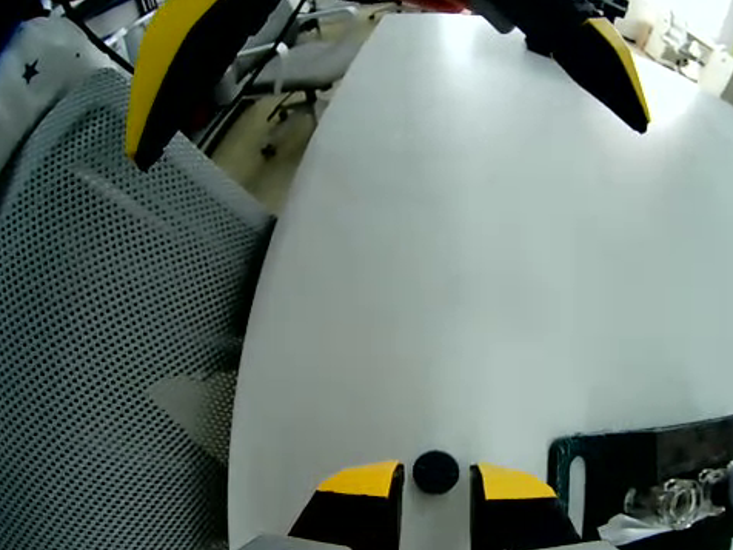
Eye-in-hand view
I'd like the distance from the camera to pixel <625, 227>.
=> The depth is 0.169 m.
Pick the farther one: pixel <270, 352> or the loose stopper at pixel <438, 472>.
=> Pixel <270, 352>, by depth.
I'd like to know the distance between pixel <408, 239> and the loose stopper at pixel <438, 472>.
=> Roughly 0.123 m.
